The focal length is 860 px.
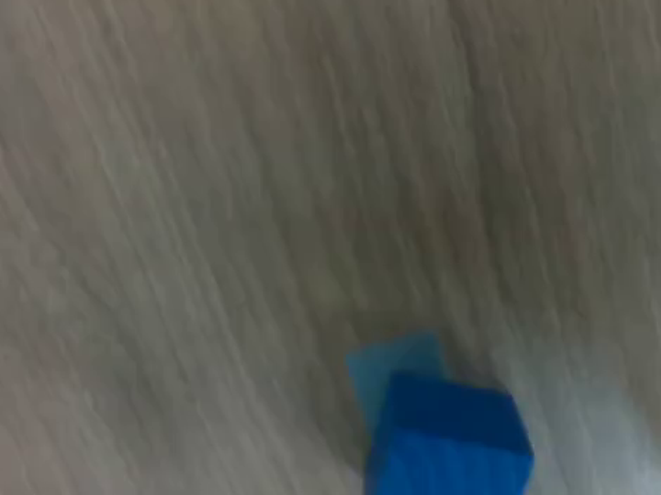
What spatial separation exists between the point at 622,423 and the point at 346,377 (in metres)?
0.056

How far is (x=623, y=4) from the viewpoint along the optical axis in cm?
15.0

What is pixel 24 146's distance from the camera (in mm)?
163

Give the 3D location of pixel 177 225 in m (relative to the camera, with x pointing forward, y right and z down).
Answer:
(0.165, -0.029, -0.004)

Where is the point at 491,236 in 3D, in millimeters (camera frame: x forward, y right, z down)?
(161, 30, -2)

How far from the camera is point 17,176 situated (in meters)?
0.164

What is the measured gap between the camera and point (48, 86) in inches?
6.30

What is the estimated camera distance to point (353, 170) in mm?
160

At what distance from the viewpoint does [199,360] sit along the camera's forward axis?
6.75 inches

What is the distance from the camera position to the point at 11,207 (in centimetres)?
16.6

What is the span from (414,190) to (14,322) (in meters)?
0.082

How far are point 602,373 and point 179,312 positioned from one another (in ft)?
0.276

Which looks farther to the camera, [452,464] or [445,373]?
[445,373]

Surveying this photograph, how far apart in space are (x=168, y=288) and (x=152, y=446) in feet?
0.112

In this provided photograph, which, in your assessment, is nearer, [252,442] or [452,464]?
[452,464]

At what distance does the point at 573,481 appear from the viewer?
0.568 ft
